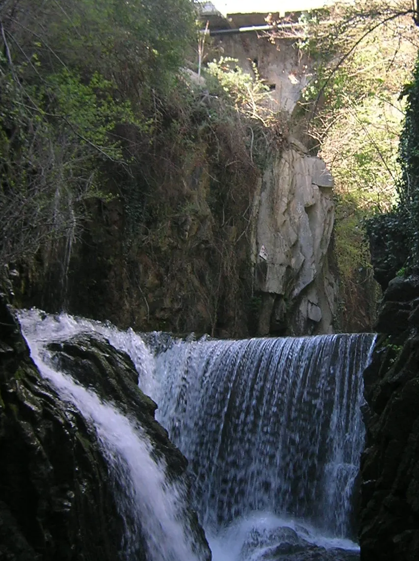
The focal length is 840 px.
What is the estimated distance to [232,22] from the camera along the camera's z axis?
25.1 meters

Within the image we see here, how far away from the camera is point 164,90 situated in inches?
727

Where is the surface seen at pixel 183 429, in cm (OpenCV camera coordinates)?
(-42, 246, 1401)

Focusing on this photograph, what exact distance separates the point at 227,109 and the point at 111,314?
6430 millimetres

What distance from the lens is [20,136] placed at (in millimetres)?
10043

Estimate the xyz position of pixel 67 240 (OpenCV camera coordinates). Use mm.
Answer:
(-2370, -665, 14514)

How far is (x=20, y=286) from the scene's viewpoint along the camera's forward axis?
11112 mm

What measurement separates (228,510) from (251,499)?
394mm

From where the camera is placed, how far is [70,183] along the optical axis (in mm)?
13373

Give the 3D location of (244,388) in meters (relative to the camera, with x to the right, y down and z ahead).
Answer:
(0.58, 1.78, 13.86)

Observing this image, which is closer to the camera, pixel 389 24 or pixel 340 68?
pixel 389 24

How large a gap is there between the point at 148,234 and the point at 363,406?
308 inches

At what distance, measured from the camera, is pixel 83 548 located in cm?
805

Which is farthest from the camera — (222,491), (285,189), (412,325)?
(285,189)

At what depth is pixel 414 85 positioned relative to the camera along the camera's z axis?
38.0ft

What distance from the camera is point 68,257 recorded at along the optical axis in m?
14.2

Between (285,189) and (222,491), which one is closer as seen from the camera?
(222,491)

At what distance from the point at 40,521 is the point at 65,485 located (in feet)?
1.44

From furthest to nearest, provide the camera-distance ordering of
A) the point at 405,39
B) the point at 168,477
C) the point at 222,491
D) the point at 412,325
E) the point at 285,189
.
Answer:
the point at 285,189 → the point at 405,39 → the point at 222,491 → the point at 168,477 → the point at 412,325

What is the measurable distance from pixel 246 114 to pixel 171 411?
371 inches

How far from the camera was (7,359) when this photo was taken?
27.0ft

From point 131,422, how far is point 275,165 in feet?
39.4
